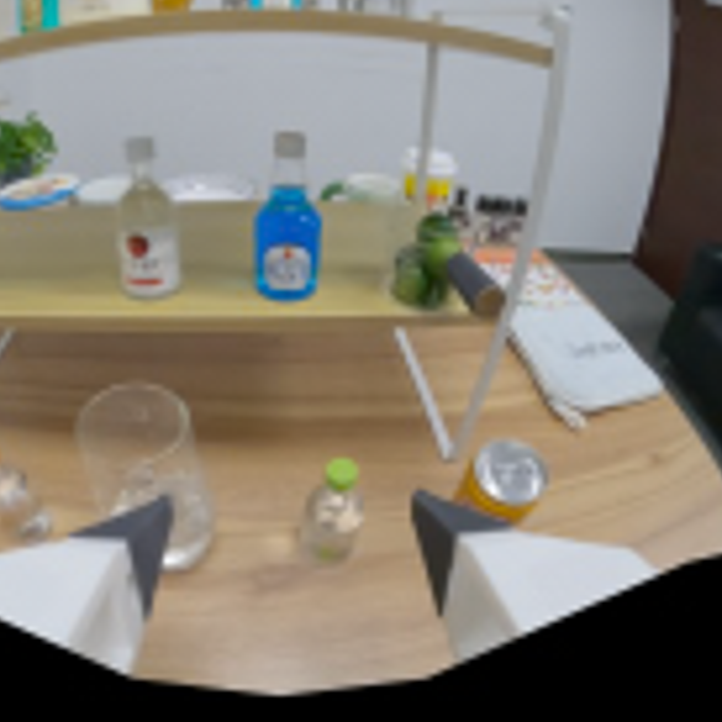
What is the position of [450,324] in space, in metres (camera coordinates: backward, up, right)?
(-0.296, 0.022, 0.059)

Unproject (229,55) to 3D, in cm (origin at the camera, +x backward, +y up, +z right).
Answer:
(-155.2, 126.5, -51.2)

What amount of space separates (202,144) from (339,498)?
195.1 centimetres

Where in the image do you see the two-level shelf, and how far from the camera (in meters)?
(218,28), 0.159 meters

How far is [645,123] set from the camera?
2145mm

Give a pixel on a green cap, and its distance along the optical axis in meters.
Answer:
(339, 471), 0.254 meters

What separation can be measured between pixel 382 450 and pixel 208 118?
184.4cm

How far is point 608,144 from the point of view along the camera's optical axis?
2193 millimetres

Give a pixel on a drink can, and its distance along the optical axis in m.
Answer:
(503, 476), 0.272 m

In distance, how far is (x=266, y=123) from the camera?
1.786 m

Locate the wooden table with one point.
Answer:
(613, 487)

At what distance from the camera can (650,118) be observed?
2127 millimetres

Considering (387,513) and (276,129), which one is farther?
(276,129)

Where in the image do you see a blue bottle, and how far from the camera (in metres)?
(287, 239), 0.252 metres

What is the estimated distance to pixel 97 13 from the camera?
5.79 inches

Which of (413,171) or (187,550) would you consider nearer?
(187,550)

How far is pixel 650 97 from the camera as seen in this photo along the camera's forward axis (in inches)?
80.25

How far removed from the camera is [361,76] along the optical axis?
5.688 ft

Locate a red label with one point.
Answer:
(144,223)

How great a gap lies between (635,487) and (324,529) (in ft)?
1.039

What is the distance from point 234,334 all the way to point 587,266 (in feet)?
8.935

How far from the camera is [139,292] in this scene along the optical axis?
0.256 meters
